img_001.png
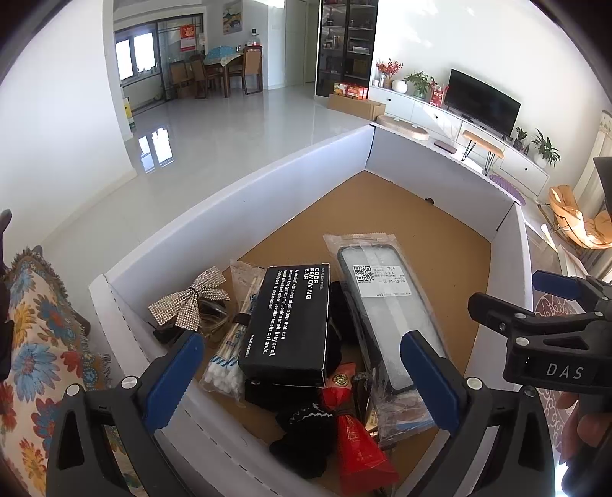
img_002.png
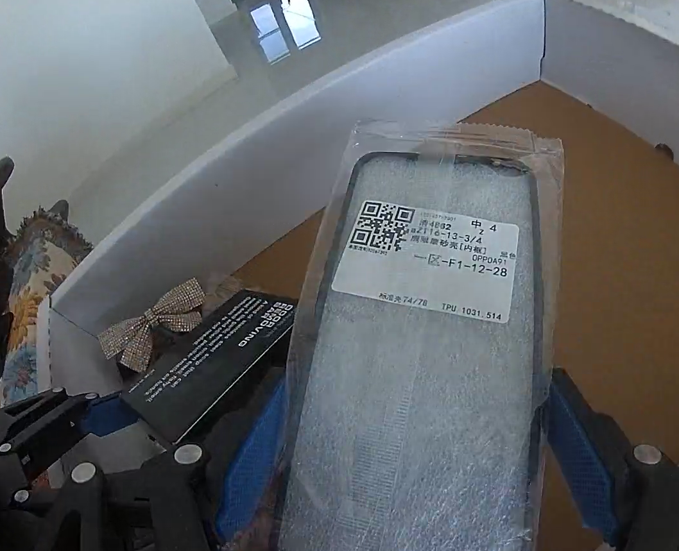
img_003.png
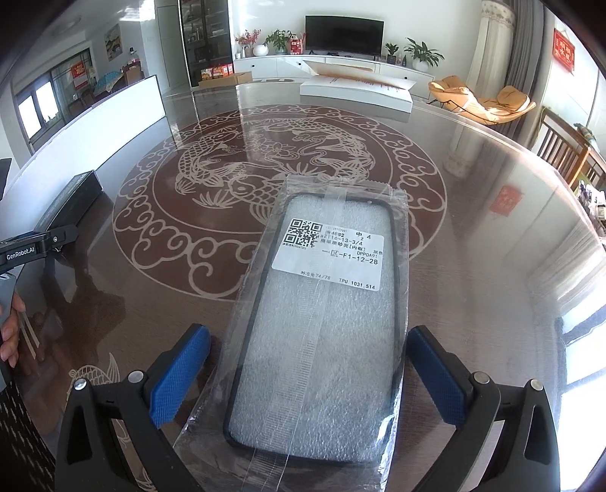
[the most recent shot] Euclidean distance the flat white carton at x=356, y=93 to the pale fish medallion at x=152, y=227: 14.6 inches
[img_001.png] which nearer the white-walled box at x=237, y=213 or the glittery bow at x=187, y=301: the glittery bow
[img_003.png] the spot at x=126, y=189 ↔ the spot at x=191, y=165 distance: 3.4 inches
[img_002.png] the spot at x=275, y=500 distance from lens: 4.1 inches
